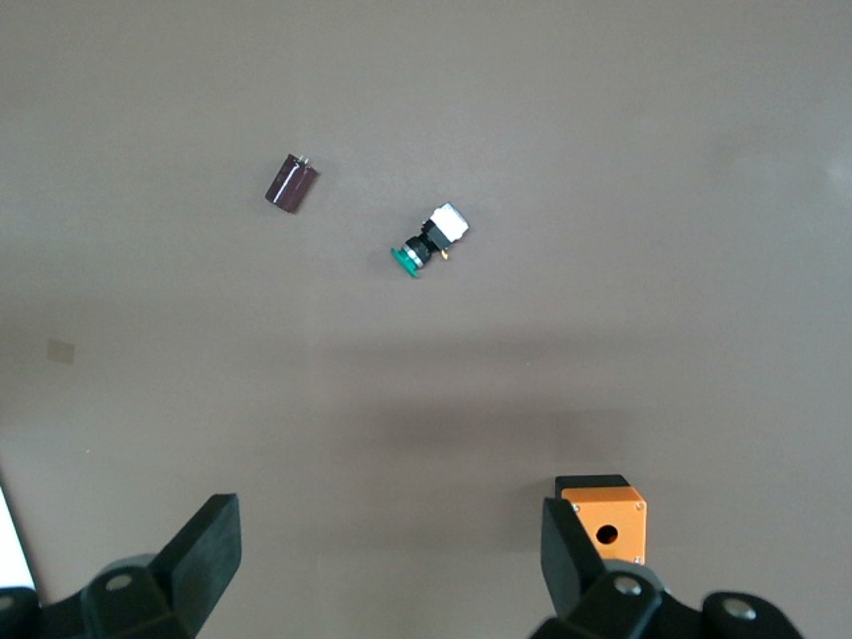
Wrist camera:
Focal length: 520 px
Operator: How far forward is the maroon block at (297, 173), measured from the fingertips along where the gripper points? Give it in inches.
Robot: Roughly 14.4 inches
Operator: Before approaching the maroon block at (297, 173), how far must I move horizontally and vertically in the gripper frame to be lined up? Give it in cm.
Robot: Left by 11.6 centimeters; up by 16.5 centimeters
